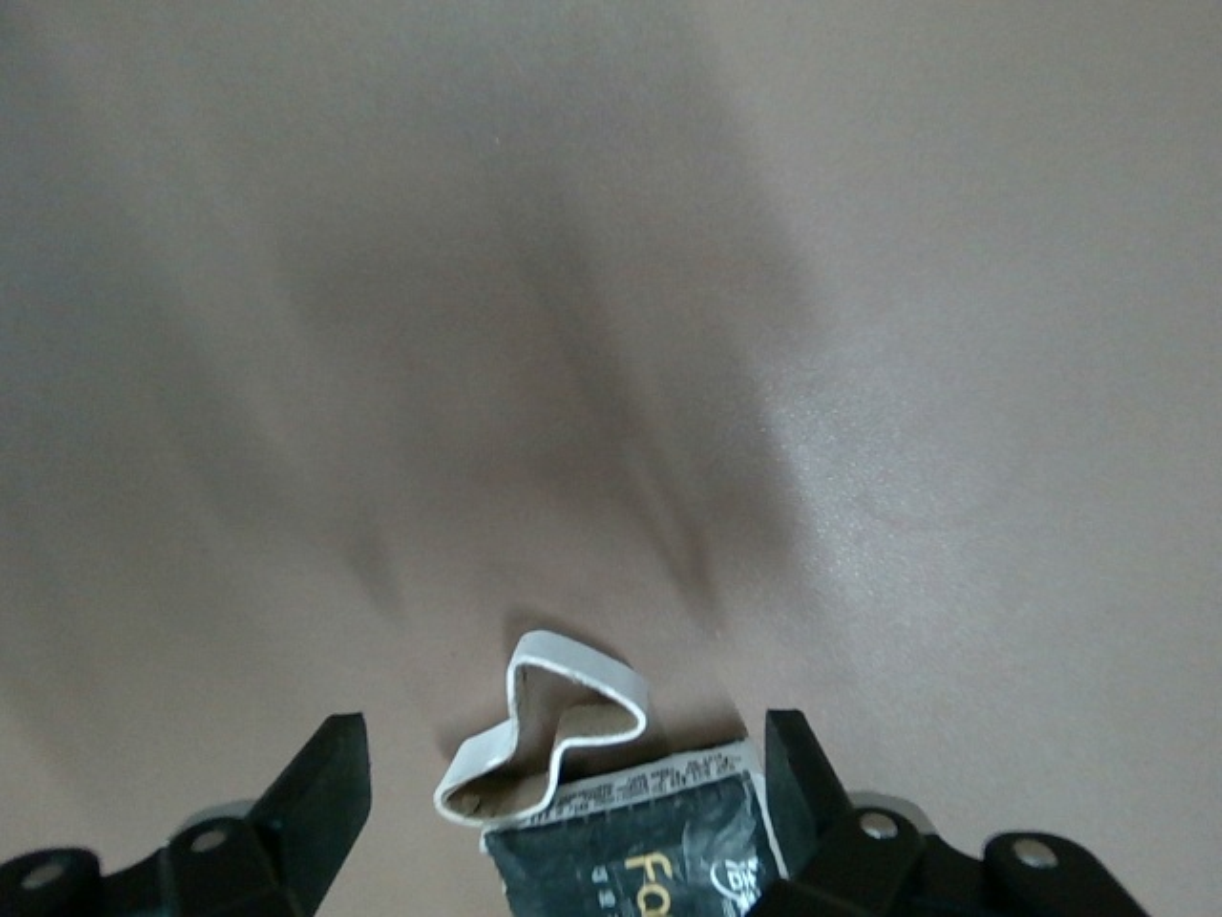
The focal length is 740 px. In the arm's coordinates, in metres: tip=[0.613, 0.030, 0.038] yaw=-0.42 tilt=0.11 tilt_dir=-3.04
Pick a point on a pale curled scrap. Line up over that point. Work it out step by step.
Pale curled scrap: at (545, 717)
Where the gripper would land: (584, 670)
Offset right in the picture ≈ -0.012 m
Offset up in the picture ≈ -0.019 m
Picture right, in the arm's axes = (cos(yaw), sin(yaw)) = (cos(-0.42), sin(-0.42)) = (0.913, -0.408)
Picture up, in the arm's axes = (-sin(yaw), cos(yaw)) = (0.408, 0.913)
Move = offset right × picture right + offset up × picture up = -0.012 × (0.913, -0.408) + (-0.019) × (0.408, 0.913) = (-0.019, -0.012) m
Target = tip + move = (0.613, 0.030) + (-0.019, -0.012) = (0.594, 0.018) m
Length of the move = √((-0.019)² + (-0.012)²) = 0.022 m
Lined up before moving (within 0.02 m)? 0.022 ≥ 0.02, so no
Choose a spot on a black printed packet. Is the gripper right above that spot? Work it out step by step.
Black printed packet: at (631, 849)
Where the gripper would land: (584, 670)
Offset right in the picture ≈ 0.012 m
Offset up in the picture ≈ -0.042 m
Picture right, in the arm's axes = (cos(yaw), sin(yaw)) = (cos(-0.42), sin(-0.42)) = (0.913, -0.408)
Picture up, in the arm's axes = (-sin(yaw), cos(yaw)) = (0.408, 0.913)
Move = offset right × picture right + offset up × picture up = 0.012 × (0.913, -0.408) + (-0.042) × (0.408, 0.913) = (-0.006, -0.043) m
Target = tip + move = (0.613, 0.030) + (-0.006, -0.043) = (0.607, -0.013) m
Length of the move = √((-0.006)² + (-0.043)²) = 0.043 m
Lined up (within 0.02 m)? 0.043 ≥ 0.02, so no
